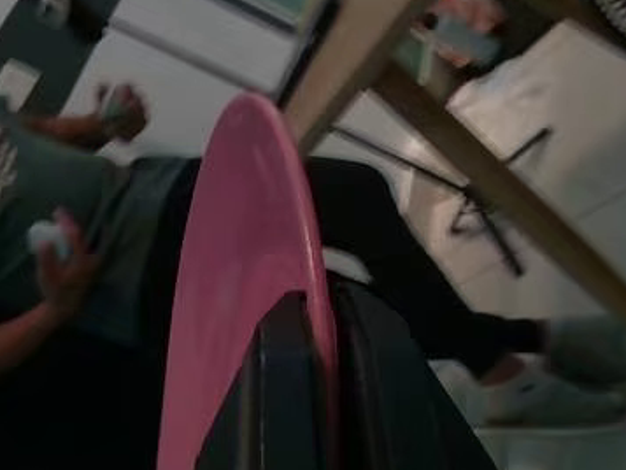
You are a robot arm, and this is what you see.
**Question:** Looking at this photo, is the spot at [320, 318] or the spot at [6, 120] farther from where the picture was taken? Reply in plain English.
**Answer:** The spot at [6, 120] is the more distant one.

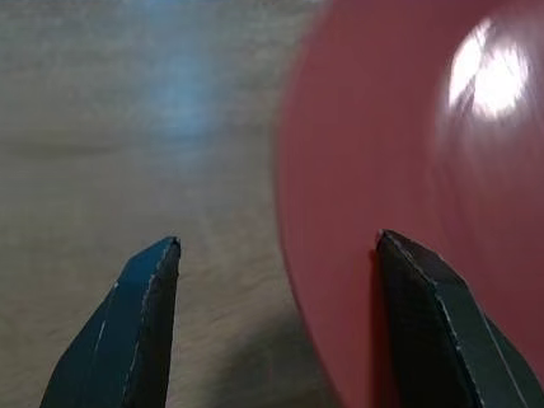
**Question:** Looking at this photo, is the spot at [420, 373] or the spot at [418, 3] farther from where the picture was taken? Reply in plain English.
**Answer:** The spot at [418, 3] is the more distant one.

